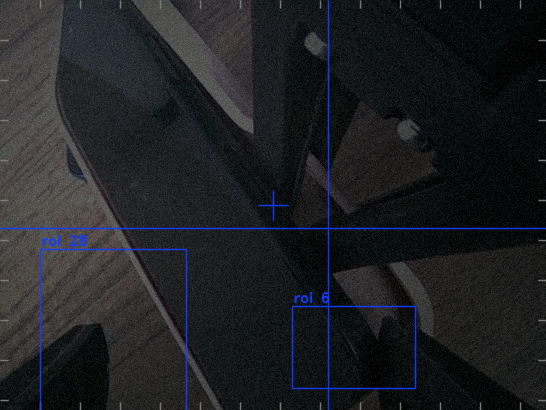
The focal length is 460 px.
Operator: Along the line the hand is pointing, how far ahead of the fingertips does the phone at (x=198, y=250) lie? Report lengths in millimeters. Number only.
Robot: 31
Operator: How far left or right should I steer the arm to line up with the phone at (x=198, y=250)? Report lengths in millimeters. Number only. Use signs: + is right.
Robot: -11
